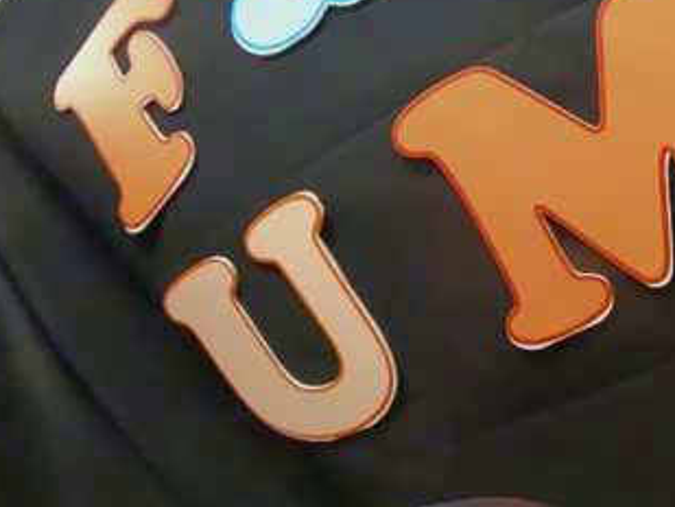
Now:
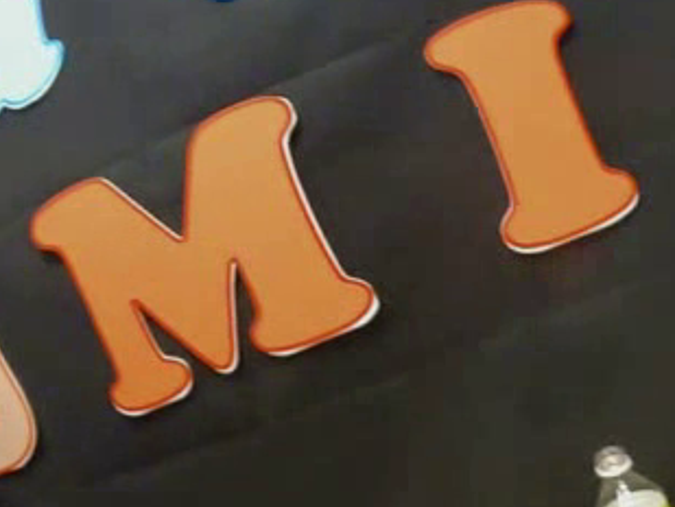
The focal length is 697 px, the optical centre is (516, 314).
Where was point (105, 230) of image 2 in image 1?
[495, 126]
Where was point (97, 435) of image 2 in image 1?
[477, 379]
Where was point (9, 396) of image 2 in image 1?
[363, 341]
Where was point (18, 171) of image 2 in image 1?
[358, 76]
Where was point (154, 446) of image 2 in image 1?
[552, 386]
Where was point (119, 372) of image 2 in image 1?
[517, 297]
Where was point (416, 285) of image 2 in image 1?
out of view
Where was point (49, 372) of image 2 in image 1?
[417, 306]
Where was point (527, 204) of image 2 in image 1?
out of view
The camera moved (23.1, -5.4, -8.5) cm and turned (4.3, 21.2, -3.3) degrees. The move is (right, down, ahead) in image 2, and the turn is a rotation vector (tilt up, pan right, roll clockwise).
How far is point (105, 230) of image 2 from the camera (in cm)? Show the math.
Same point in image 1: (495, 126)
Lens distortion: too large to triangulate
Depth ≈ 71.0 cm
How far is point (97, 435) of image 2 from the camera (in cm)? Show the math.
Same point in image 1: (477, 379)
Lens distortion: too large to triangulate
Depth ≈ 76.1 cm
